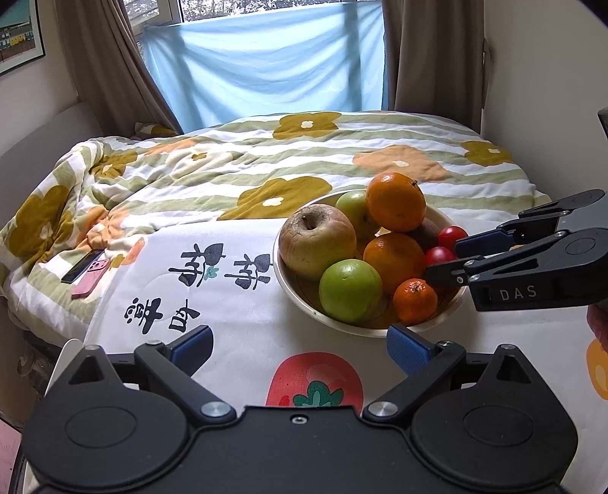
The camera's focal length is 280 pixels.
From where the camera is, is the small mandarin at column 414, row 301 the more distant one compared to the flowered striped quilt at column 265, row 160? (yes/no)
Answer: no
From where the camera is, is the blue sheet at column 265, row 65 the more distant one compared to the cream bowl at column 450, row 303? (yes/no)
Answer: yes
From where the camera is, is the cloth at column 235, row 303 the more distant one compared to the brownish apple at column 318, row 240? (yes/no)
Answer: yes
